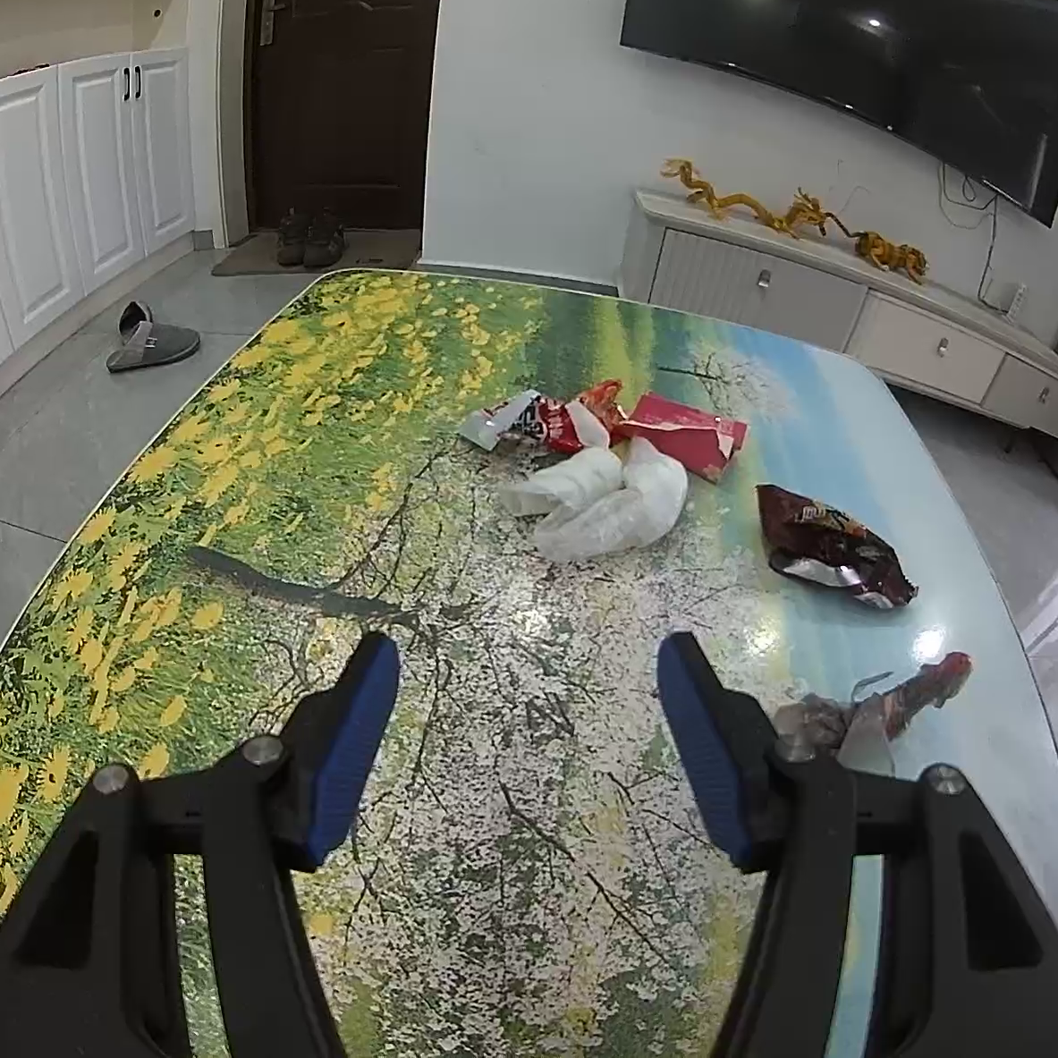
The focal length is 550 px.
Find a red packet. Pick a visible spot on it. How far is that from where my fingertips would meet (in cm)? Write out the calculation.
Where the fingertips would meet: at (528, 641), depth ≈ 13.1 cm
Red packet: at (688, 434), depth ≈ 30.6 cm
Ahead = object depth − fingertip depth = 30.6 − 13.1 = 17.5 cm
Right of the fingertips ≈ 9.2 cm
Down from the fingertips ≈ -7.2 cm
Straight-line distance = √(ahead² + right² + down²) = √(17.5² + 9.2² + (-7.2)²) = 21.0 cm
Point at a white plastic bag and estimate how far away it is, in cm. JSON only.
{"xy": [638, 514], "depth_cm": 25.7}
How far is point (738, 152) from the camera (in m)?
1.225
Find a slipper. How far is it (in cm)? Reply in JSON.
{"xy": [151, 345], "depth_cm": 115.4}
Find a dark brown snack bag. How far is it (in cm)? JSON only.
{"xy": [816, 543], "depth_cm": 26.0}
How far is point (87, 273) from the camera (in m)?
1.277
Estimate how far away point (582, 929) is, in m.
0.142
